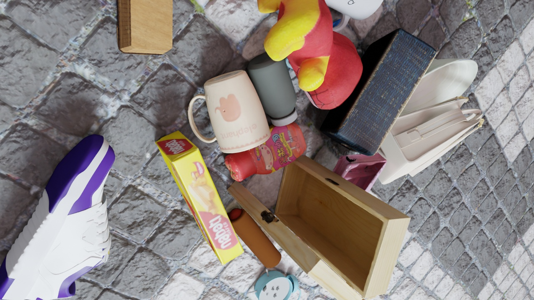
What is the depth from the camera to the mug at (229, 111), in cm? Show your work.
Edges: (212, 78), (240, 152)
Real size across the view ~ 11.7 cm
Size in the image = sqrt((240 - 212)**2 + (152 - 78)**2) = 79 px
Focal length ~ 380 px
Depth = focal length * real size / size in the image = 380 * 11.7 / 79 = 56.3 cm
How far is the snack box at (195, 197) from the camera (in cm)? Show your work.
Edges: (170, 134), (234, 259)
Real size across the view ~ 21.3 cm
Size in the image = sqrt((234 - 170)**2 + (259 - 134)**2) = 140 px
Depth = focal length * real size / size in the image = 380 * 21.3 / 140 = 57.8 cm
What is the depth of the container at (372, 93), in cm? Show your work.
Edges: (411, 34), (344, 146)
Real size across the view ~ 21.5 cm
Size in the image = sqrt((411 - 344)**2 + (146 - 34)**2) = 131 px
Depth = focal length * real size / size in the image = 380 * 21.5 / 131 = 62.4 cm
